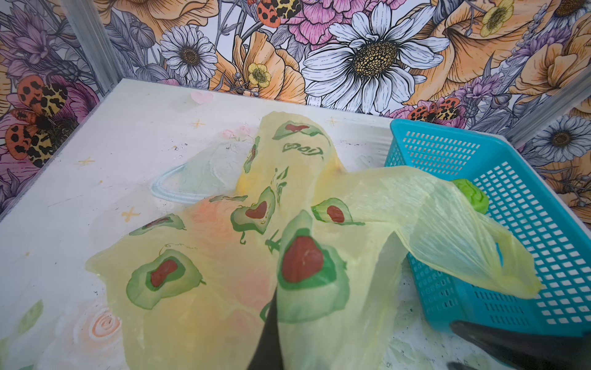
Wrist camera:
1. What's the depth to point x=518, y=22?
45.8 cm
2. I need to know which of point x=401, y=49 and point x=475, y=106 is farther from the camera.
point x=475, y=106
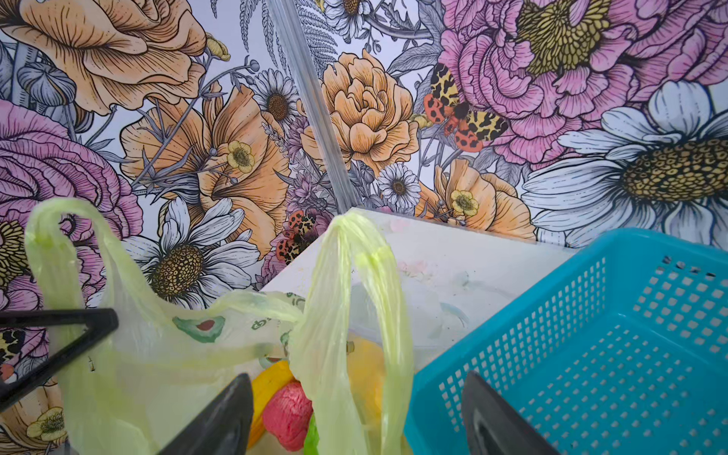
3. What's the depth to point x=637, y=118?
31.7 cm
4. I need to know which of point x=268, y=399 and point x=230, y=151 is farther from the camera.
point x=230, y=151
